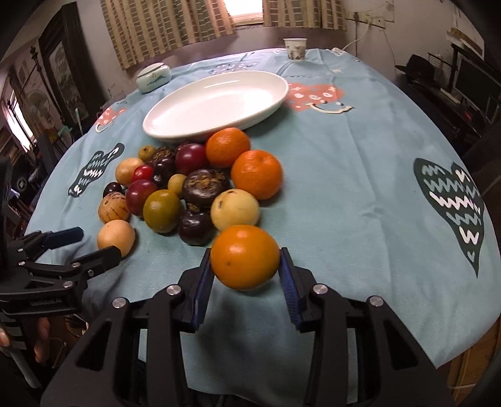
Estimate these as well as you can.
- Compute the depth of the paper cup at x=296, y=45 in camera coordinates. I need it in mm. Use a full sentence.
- From where the picture was taken, the paper cup at x=296, y=45 is about 420 mm away.
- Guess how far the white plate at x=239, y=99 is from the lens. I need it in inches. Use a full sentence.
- From the lens, the white plate at x=239, y=99 is about 12.3 in away.
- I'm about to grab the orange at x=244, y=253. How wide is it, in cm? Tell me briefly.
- Measured across, the orange at x=244, y=253 comes to 3.7 cm.
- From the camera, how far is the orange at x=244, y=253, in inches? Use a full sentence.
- From the viewpoint of this photo, the orange at x=244, y=253 is 3.7 in away.
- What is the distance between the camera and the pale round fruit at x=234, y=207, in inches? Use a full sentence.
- The z-distance from the camera to the pale round fruit at x=234, y=207 is 5.6 in.
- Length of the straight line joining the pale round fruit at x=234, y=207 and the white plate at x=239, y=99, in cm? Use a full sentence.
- The white plate at x=239, y=99 lies at a distance from the pale round fruit at x=234, y=207 of about 25.7 cm.
